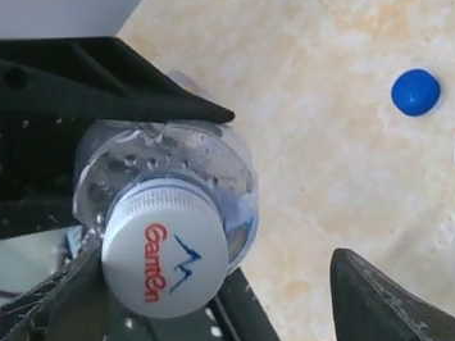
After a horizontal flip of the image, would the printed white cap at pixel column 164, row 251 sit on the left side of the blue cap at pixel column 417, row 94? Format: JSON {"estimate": "no"}
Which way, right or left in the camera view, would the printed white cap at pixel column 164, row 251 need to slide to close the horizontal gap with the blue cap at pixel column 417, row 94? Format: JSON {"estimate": "right"}
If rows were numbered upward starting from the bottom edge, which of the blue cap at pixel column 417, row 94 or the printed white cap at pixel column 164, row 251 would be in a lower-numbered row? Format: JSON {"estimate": "the printed white cap"}
